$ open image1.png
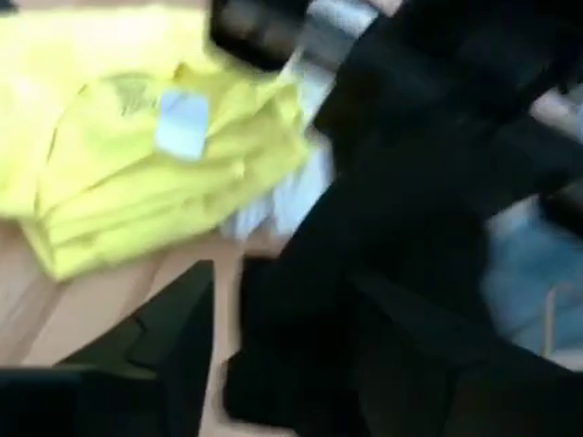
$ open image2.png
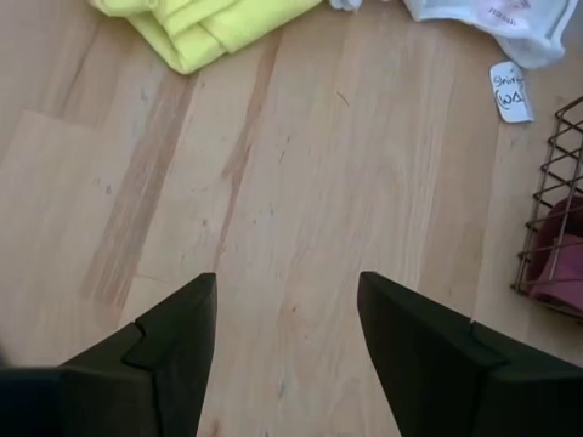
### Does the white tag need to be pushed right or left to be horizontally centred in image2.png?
Left.

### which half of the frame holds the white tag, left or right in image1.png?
Left.

